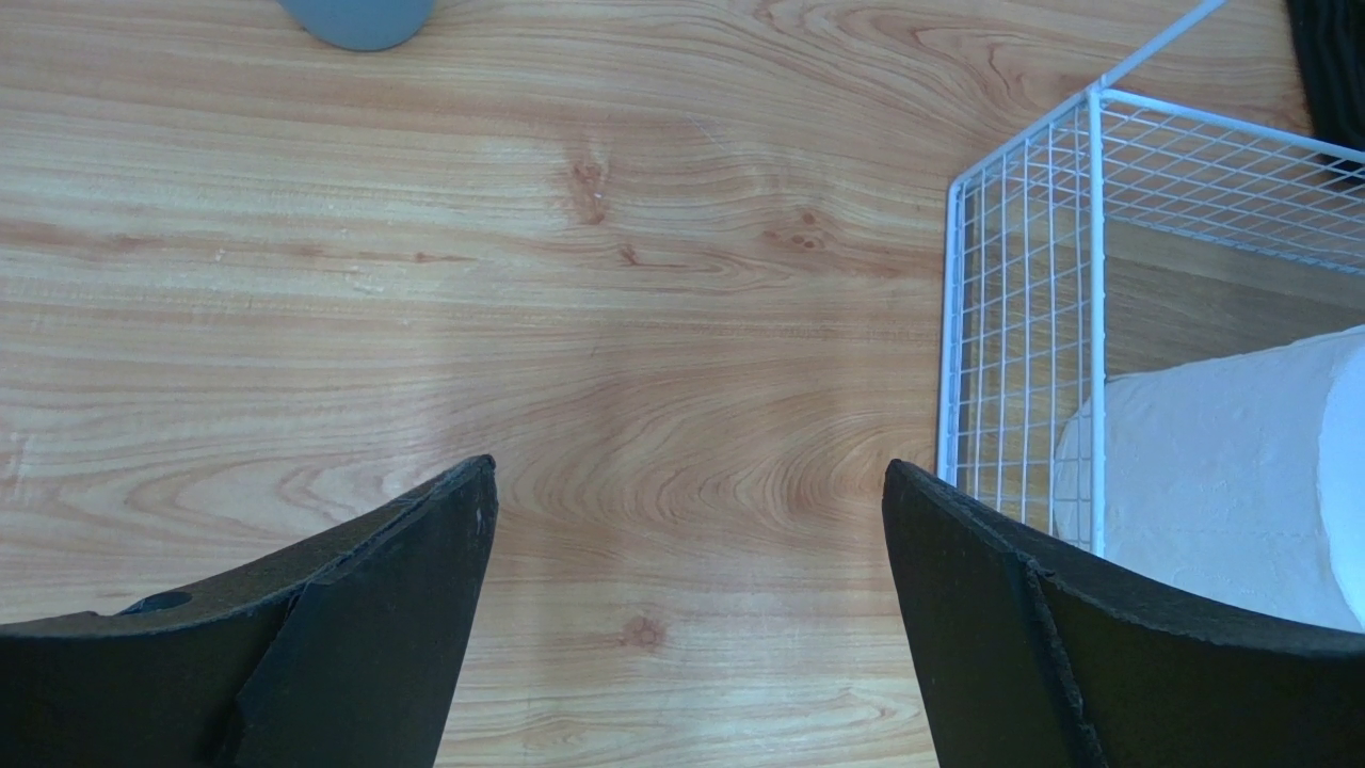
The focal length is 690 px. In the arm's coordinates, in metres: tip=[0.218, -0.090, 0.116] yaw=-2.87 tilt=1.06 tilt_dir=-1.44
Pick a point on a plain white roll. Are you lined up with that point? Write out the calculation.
Plain white roll: at (1234, 430)
Where the gripper would land, going straight down: (619, 491)
Gap right in the picture ≈ 0.184 m
Gap up in the picture ≈ 0.019 m
Picture right, in the arm's axes = (cos(yaw), sin(yaw)) = (cos(-2.87), sin(-2.87)) = (-0.963, -0.268)
Picture up, in the arm's axes = (-sin(yaw), cos(yaw)) = (0.268, -0.963)
Move = gap right · picture right + gap up · picture up = 0.184 · (-0.963, -0.268) + 0.019 · (0.268, -0.963) = (-0.172, -0.068) m
New position = tip + move = (0.218, -0.090) + (-0.172, -0.068) = (0.046, -0.158) m
Length of the move = √((-0.172)² + (-0.068)²) = 0.185 m
Lined up (within 0.02 m)? 0.185 ≥ 0.02, so no
